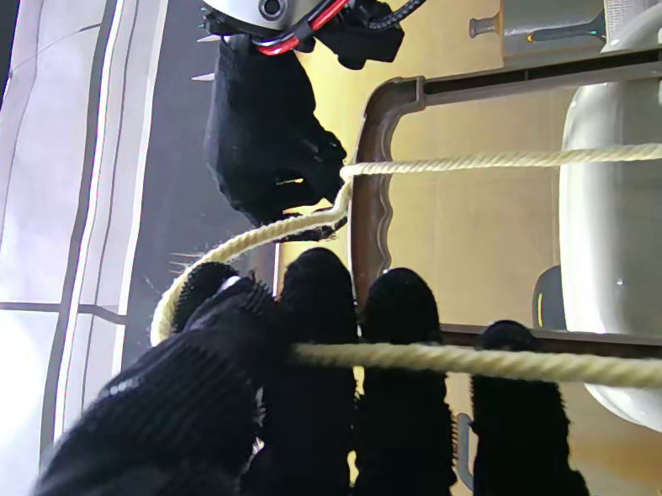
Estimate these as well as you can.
Input: Say whether the point at (255, 3) is located less than 0.1 meters from the camera that shot this.
Output: no
Input: If you measured straight from the point at (465, 38) to the point at (415, 145) with a ruler, what would you get? Report lengths in m.
Output: 0.120 meters
Input: Give me the depth of the point at (119, 369). Report lengths in m.
Output: 0.513 meters
Input: If I drew a straight line from the point at (119, 369) to the point at (501, 254), how long would it be? Report lengths in m.
Output: 0.431 meters
